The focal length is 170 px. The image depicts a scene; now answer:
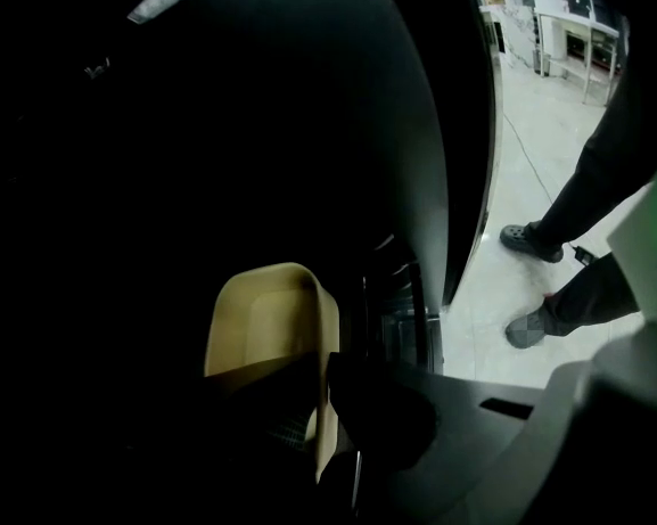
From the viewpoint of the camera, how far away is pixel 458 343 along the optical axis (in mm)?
549

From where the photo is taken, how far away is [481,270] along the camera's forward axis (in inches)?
23.66

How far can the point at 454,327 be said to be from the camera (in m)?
0.581

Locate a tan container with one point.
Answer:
(264, 314)

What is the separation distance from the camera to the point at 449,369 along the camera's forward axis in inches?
20.71
